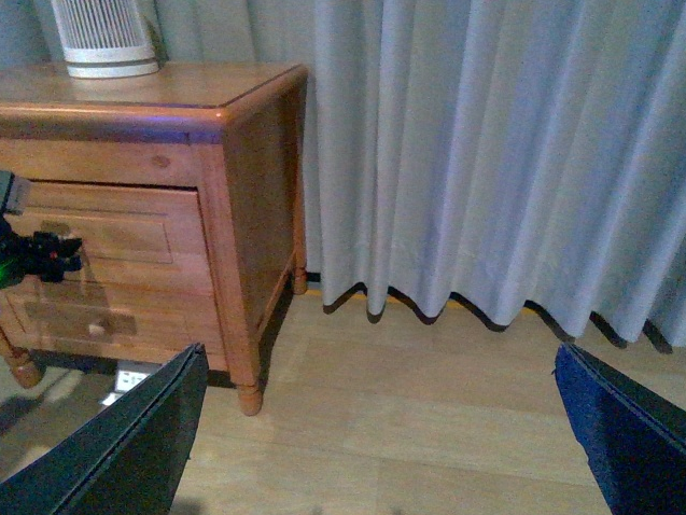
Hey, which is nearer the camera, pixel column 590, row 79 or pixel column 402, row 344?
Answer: pixel column 590, row 79
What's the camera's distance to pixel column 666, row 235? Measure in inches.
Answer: 29.5 in
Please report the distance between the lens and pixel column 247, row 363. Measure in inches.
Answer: 24.9 in
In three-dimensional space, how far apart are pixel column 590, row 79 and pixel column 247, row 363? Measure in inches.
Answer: 26.9 in
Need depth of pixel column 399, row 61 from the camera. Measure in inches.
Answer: 26.9 in
